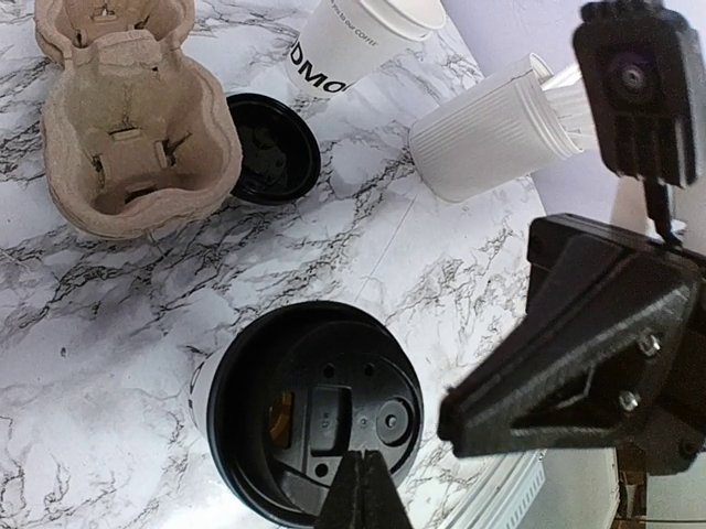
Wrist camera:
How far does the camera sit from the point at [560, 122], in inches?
10.4 inches
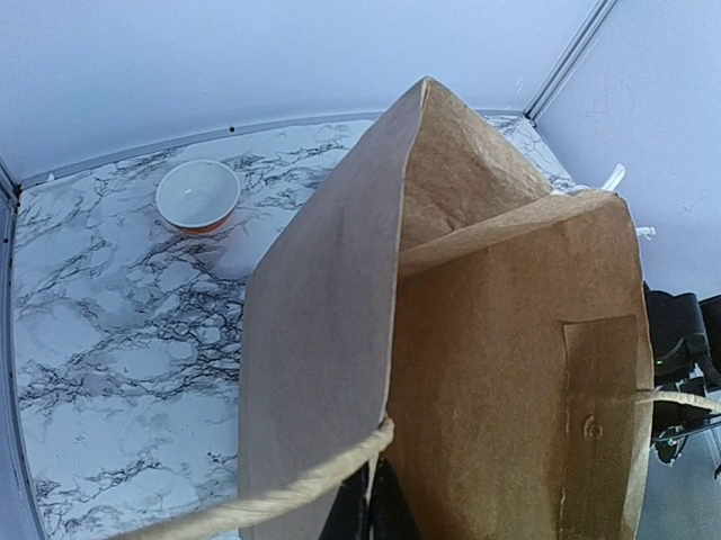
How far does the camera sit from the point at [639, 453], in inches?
5.7 inches
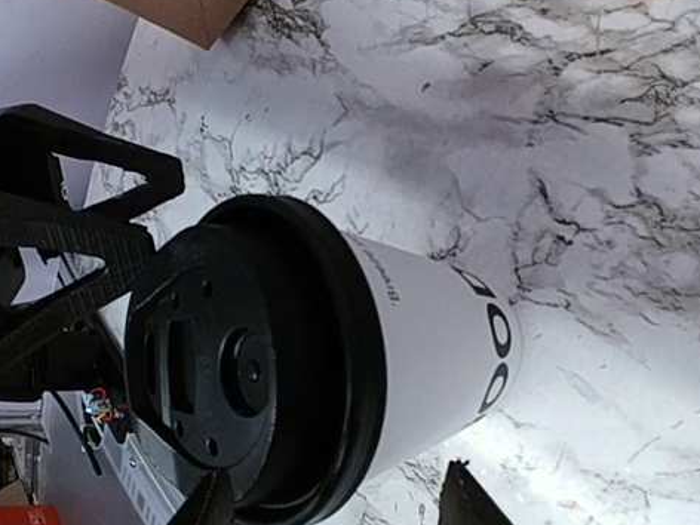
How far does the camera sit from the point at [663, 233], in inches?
6.1 inches
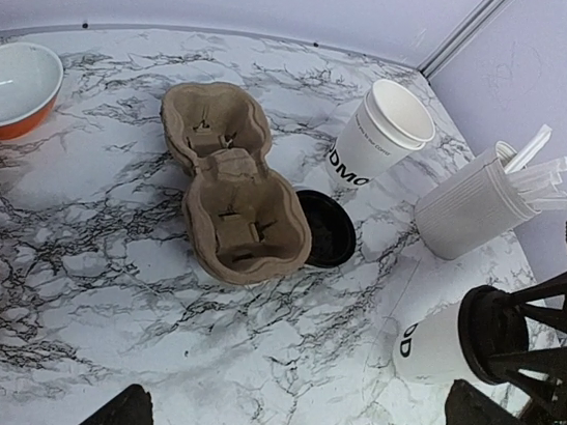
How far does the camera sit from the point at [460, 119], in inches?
29.6 inches
